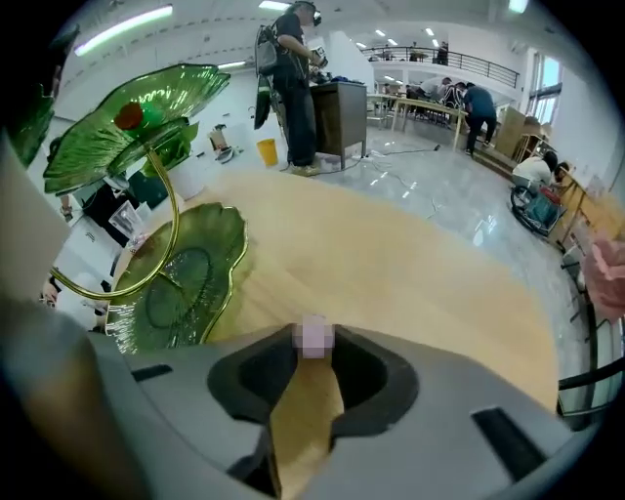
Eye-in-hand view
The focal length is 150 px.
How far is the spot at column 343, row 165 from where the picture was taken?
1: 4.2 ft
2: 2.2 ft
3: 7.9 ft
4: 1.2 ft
1: 4.2 ft
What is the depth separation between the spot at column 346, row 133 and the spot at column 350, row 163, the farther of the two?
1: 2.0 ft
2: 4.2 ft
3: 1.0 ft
3: 1.0 ft
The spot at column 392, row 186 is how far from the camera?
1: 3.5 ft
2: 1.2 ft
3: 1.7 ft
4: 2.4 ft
1: 3.5 ft
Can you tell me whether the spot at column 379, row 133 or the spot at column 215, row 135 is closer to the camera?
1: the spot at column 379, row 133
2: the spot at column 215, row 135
1: the spot at column 379, row 133
